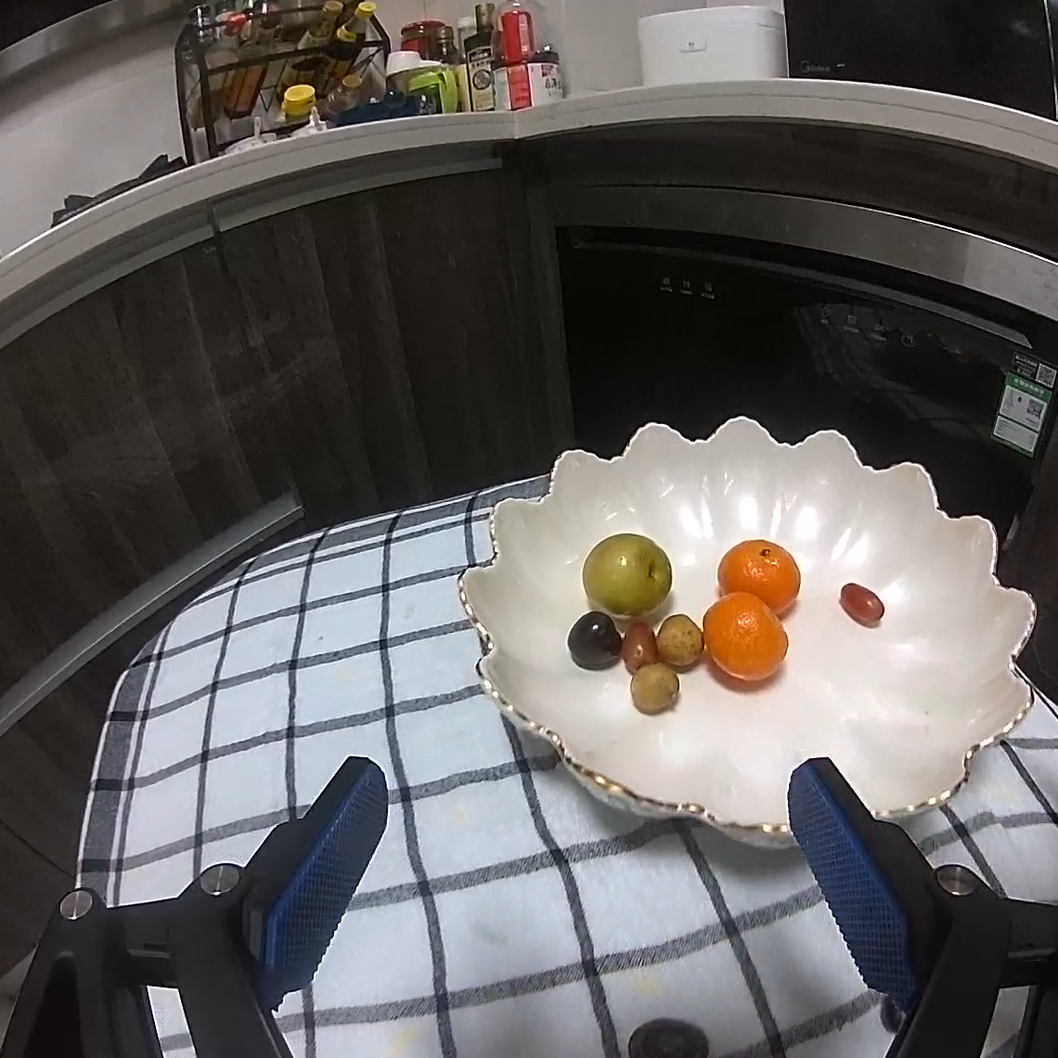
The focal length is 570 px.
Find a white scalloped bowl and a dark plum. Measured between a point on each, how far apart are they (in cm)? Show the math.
White scalloped bowl: at (919, 719), depth ≈ 24.5 cm
Dark plum: at (594, 638), depth ≈ 28.7 cm
Gap in the image plane ≈ 16.6 cm
Depth gap = 28.7 - 24.5 = 4.2 cm
Straight-line distance = √(gap in the image plane² + depth gap²) = √(16.6² + 4.2²) = 17.1 cm
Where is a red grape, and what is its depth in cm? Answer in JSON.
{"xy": [862, 601], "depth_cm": 30.0}
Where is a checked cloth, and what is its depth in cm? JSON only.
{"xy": [297, 683], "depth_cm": 31.1}
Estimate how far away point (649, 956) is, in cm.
19.7
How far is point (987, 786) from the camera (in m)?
0.22
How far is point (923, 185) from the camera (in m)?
0.31
